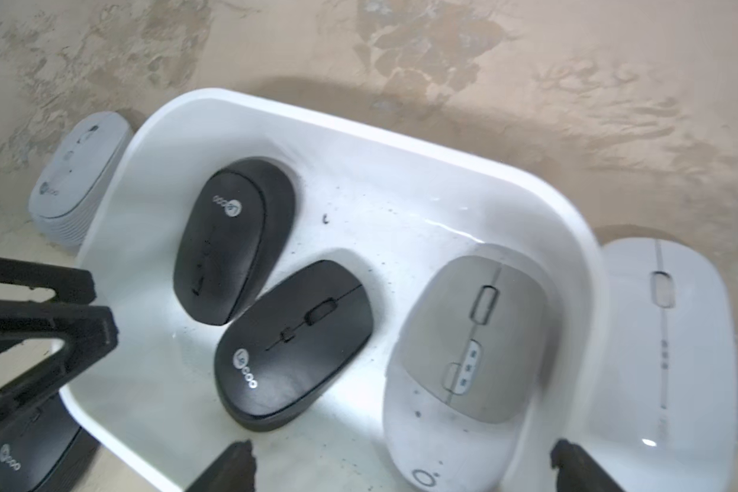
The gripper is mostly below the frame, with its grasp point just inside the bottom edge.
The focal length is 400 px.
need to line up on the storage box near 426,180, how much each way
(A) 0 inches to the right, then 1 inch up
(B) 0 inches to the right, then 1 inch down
(A)

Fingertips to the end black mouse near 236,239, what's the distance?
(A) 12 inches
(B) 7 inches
(B)

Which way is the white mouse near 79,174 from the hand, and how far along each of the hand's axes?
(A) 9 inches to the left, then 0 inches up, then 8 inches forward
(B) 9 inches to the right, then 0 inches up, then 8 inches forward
(A)

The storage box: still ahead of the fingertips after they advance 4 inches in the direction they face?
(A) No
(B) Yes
(B)

